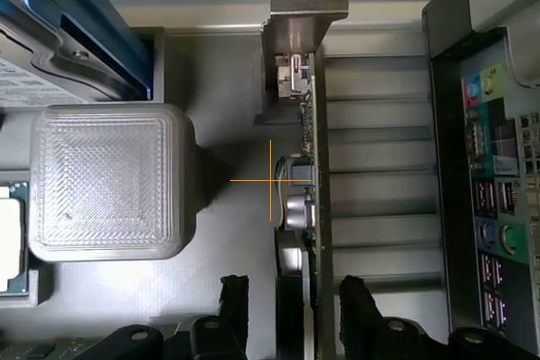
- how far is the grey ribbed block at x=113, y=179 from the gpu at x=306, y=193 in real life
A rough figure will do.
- roughly 8 cm
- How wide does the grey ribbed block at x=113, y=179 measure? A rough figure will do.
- roughly 3 cm
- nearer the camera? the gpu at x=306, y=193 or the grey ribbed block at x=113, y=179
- the grey ribbed block
